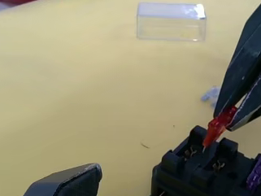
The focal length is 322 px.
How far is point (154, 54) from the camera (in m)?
0.282
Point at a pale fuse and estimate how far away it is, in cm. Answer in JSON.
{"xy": [208, 95], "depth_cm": 23.5}
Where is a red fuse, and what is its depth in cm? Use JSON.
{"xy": [216, 127], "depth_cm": 13.8}
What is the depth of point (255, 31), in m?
0.131
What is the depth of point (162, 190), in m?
0.148
